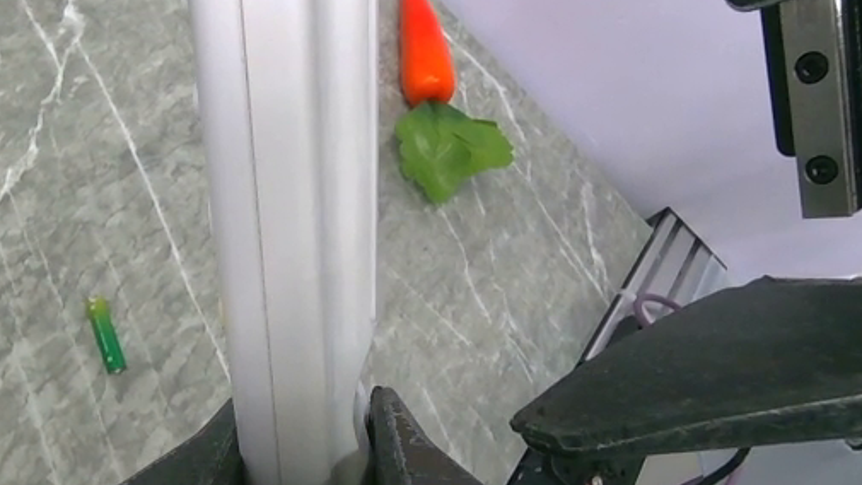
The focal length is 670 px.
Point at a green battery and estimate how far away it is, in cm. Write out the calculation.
Pixel: (108, 333)
Edges: (94, 298), (117, 373)
Apparent size = √((117 − 94)² + (373 − 298)²) = 78 px
True size ≈ 4.3 cm
Distance = focal length × true size / apparent size = 670 × 4.3 / 78 = 36.9 cm
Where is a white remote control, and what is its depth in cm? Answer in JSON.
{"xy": [284, 214], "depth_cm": 8.0}
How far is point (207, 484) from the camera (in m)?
0.090
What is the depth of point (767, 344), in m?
0.105
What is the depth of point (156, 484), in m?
0.089
